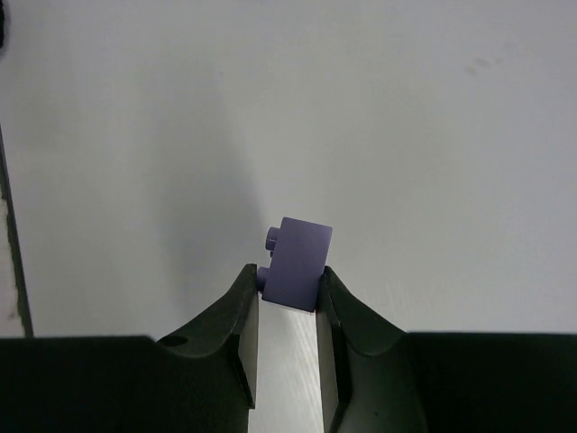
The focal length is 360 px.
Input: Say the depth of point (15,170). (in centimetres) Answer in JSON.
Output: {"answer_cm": 31.4}
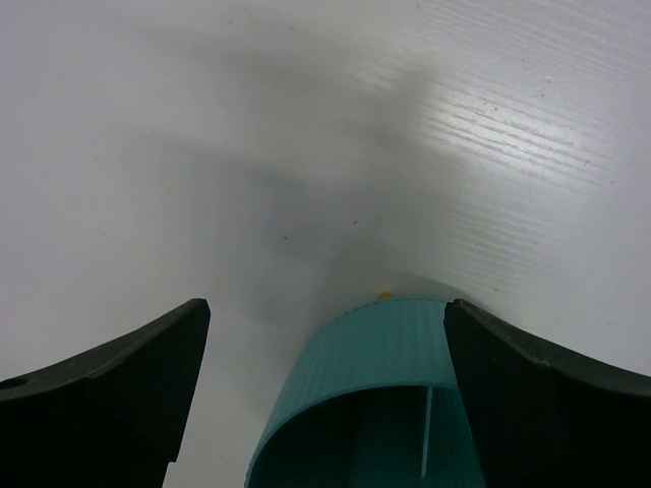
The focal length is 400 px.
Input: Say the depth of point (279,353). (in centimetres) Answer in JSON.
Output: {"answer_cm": 25.4}
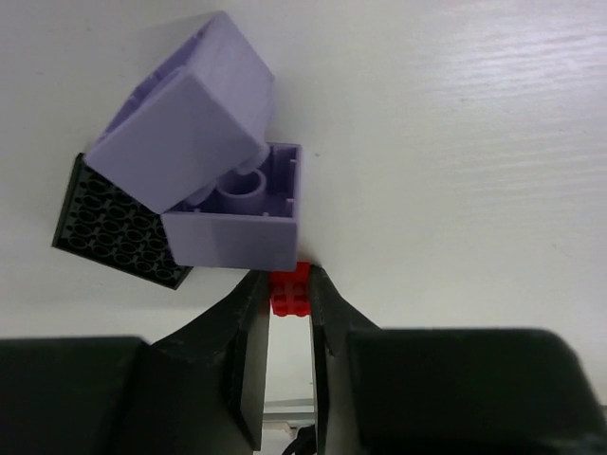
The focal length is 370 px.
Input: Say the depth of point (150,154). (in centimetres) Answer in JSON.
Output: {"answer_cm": 7.3}
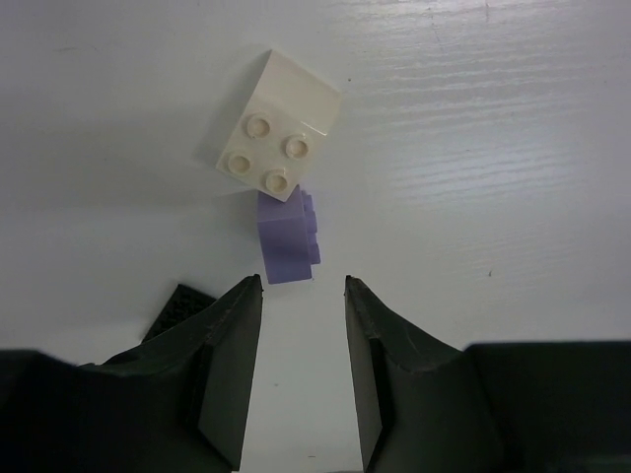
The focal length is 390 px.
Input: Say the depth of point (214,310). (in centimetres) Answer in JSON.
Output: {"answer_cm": 10.6}
